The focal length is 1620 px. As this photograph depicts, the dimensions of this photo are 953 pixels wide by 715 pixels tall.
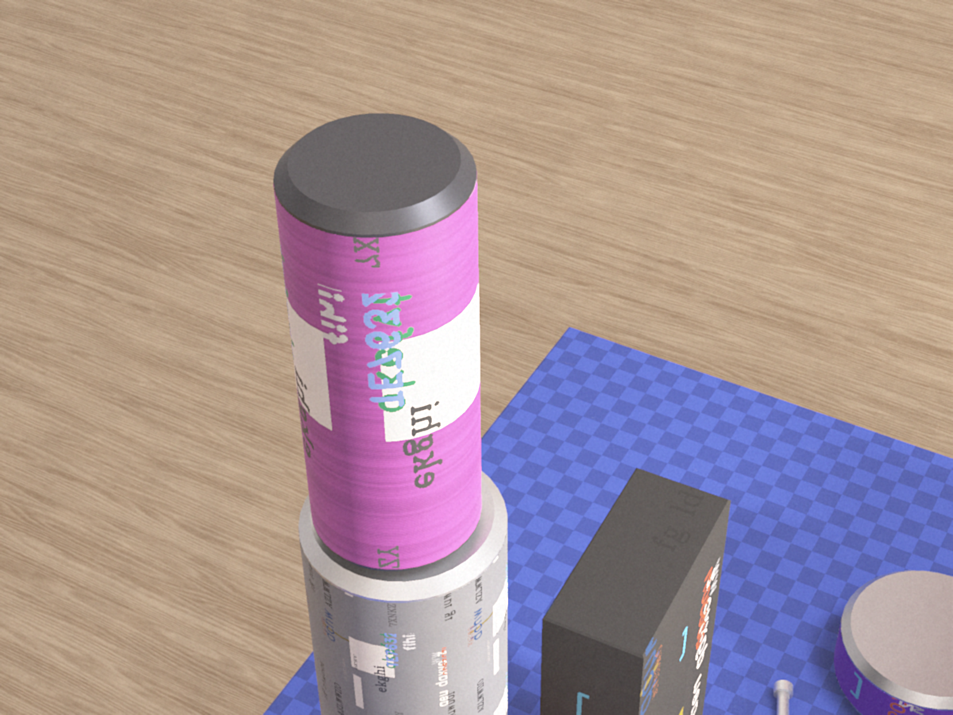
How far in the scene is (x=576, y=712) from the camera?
63.2 centimetres

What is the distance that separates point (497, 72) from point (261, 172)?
18.59 inches

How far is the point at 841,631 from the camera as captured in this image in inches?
30.98

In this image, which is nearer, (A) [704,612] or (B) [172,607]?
(A) [704,612]

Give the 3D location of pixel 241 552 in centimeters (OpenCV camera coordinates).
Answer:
(-28.3, 23.5, 195.3)

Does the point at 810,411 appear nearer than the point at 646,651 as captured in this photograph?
No

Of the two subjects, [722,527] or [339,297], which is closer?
[339,297]

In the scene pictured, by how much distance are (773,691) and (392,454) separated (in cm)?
40.1

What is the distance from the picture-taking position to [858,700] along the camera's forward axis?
779mm

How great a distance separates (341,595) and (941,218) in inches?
82.60

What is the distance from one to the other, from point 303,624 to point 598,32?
4.558ft

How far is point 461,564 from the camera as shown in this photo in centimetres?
49.4

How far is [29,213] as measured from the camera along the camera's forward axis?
2476 millimetres

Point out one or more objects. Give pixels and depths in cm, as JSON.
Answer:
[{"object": "can", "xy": [384, 334], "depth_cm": 42.5}]

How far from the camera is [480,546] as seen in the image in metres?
0.50

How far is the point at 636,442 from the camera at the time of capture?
931 mm

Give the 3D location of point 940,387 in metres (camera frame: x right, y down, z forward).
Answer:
(0.617, 0.040, 2.159)

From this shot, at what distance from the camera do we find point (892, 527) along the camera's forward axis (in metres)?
0.88
